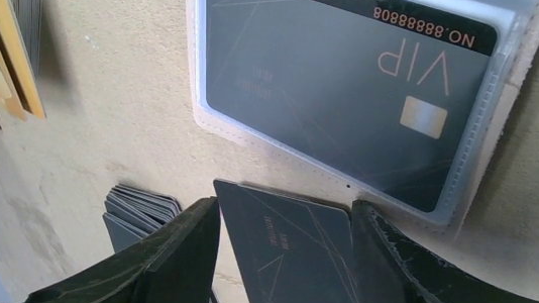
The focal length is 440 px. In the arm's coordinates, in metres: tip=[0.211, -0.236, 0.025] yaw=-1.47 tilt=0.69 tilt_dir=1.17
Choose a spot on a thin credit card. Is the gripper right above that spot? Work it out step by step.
Thin credit card: at (346, 68)
Where the gripper would land: (310, 183)
Error right in the image ≈ 0.017 m
Error up in the image ≈ 0.053 m
Image right, in the arm's axes = (cos(yaw), sin(yaw)) = (cos(-1.47), sin(-1.47)) = (0.101, -0.995)
Image up, in the arm's axes = (-sin(yaw), cos(yaw)) = (0.995, 0.101)
Move = error right * image right + error up * image up = 0.017 * (0.101, -0.995) + 0.053 * (0.995, 0.101) = (0.054, -0.012) m
Goal = tip + move = (0.211, -0.236) + (0.054, -0.012) = (0.265, -0.248) m
Distance to move = sqrt(0.054^2 + (-0.012)^2) = 0.055 m
Lined up (within 0.02 m)? 0.055 >= 0.02, so no
